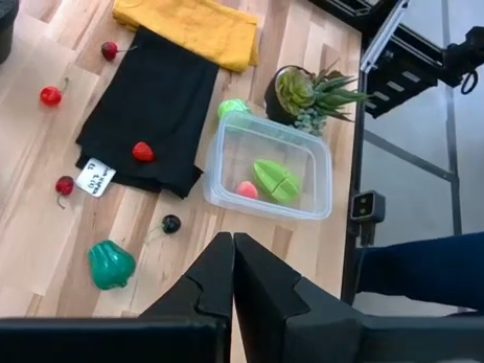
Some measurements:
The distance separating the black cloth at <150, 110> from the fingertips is 0.410 m.
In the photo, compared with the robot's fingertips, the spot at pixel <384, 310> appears lower.
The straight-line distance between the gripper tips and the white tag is 0.362 m.
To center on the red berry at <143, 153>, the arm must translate left.
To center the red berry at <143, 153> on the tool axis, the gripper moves 0.095 m to the left and 0.050 m down.
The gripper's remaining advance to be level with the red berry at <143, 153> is 0.342 m.
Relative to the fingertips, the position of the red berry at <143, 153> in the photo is higher.
